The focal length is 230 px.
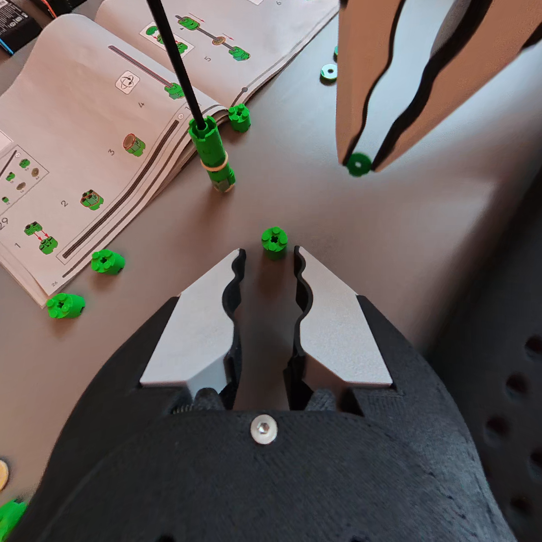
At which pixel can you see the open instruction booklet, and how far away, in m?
(88, 123), 0.180 m

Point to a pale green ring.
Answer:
(329, 72)

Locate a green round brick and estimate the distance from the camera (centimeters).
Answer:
(274,241), 14.3 centimeters

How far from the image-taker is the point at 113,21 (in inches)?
8.07

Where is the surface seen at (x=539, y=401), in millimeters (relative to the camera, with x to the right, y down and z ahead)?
(128, 62, 109)

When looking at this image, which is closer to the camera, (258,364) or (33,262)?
(258,364)

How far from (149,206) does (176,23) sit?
0.179 m

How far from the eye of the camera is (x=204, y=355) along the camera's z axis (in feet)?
0.231

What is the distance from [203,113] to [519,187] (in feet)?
0.744

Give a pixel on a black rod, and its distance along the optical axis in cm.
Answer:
[173, 52], 9.0 cm

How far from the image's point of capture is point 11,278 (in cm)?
15.9

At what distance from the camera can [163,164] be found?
0.165 metres

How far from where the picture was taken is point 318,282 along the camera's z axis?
0.333 feet

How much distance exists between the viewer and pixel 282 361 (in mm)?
139

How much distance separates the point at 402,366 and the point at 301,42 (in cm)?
25.9

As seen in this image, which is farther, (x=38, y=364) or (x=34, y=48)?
(x=34, y=48)

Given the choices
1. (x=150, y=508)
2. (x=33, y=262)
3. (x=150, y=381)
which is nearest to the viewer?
(x=150, y=508)

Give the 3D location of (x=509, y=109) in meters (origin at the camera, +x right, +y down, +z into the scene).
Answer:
(0.180, -0.122, 0.172)

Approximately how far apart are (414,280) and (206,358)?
0.138 metres

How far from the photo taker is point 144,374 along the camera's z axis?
65mm

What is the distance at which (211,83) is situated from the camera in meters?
0.184
